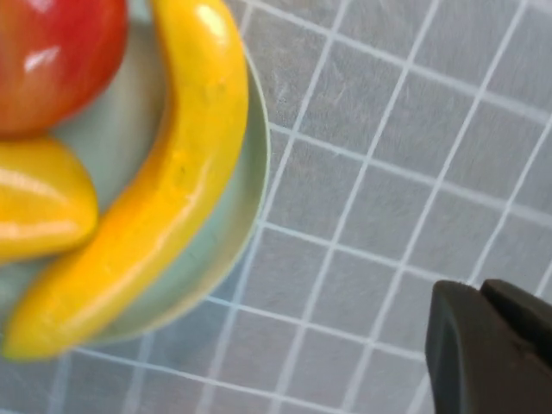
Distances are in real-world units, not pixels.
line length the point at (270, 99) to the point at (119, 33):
3.4 inches
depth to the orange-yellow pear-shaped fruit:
8.9 inches
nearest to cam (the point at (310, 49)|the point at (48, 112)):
the point at (48, 112)
